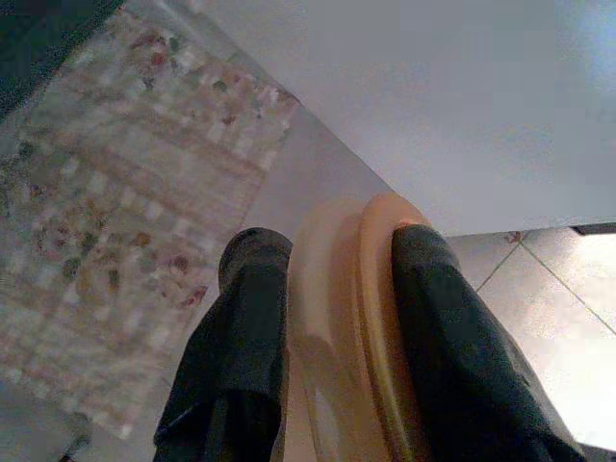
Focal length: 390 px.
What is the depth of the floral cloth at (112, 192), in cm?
63.8
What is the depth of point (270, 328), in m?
0.057
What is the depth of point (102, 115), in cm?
64.3
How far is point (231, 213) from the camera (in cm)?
65.5
